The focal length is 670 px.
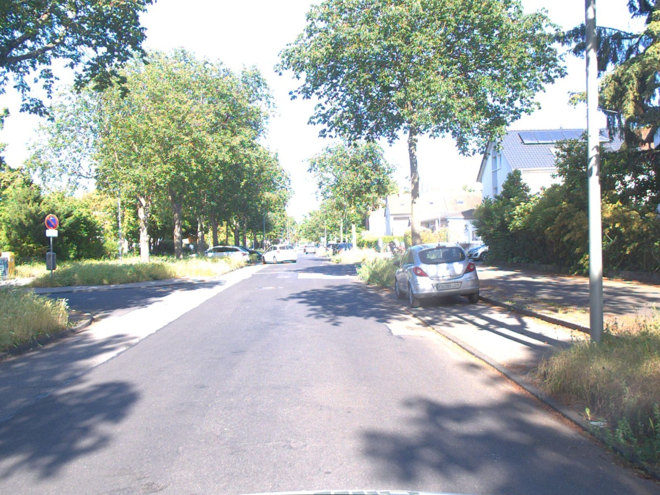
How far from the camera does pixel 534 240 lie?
27.7m

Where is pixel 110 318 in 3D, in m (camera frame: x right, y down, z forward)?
(-5.03, 1.55, 15.27)

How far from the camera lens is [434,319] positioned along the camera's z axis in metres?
13.8

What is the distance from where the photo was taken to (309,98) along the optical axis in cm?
2415

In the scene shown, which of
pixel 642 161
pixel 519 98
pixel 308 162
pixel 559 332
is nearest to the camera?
pixel 559 332

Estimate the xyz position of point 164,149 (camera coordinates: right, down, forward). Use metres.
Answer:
(-7.98, -4.48, 32.05)

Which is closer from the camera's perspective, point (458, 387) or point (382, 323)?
point (458, 387)

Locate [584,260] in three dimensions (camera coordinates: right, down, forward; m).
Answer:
(8.19, 0.39, 21.40)

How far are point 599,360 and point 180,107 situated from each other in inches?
989

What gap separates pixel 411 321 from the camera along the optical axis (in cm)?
1375

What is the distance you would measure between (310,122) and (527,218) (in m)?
8.98

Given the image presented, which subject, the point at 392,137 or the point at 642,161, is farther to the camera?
the point at 392,137

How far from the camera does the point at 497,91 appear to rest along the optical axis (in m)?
20.6

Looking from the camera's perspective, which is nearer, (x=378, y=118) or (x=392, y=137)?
(x=378, y=118)

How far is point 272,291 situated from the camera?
21333 mm

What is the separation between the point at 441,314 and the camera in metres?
14.5

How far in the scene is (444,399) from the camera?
265 inches

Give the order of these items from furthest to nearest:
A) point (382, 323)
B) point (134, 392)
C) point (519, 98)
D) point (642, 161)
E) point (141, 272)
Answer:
1. point (141, 272)
2. point (642, 161)
3. point (519, 98)
4. point (382, 323)
5. point (134, 392)

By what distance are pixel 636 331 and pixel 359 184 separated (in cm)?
4197

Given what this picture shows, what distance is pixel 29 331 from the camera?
1135 cm

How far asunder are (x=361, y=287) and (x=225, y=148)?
740 inches

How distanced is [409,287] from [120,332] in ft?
24.4

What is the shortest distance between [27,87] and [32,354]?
7003 millimetres
